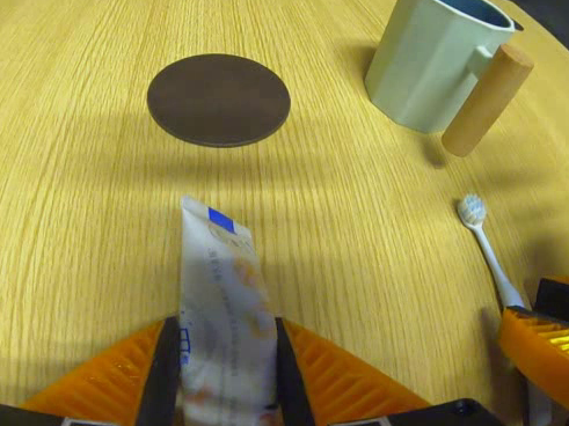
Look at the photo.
Estimate how far from the lens the dark coaster near 218,101 is. Report lengths in centimeters.
Answer: Roughly 20.3 cm.
In the actual world, the dark coaster near 218,101 is how far from the point at 27,226 (centimeters)?
Answer: That's roughly 13.1 cm.
Between the point at 95,28 and the point at 29,390, how far is it (centimeters)?
Answer: Approximately 27.8 cm.
Quick one: how much further out is the point at 182,27 than the point at 29,390 (centimeters)?
Answer: It's 13.1 cm farther away.
